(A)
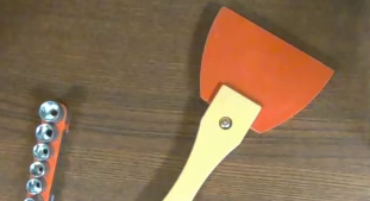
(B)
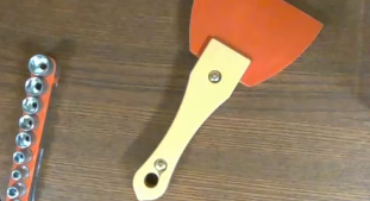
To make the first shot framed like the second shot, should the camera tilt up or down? down
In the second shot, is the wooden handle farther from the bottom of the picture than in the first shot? yes
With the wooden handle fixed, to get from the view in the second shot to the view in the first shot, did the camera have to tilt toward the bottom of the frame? no
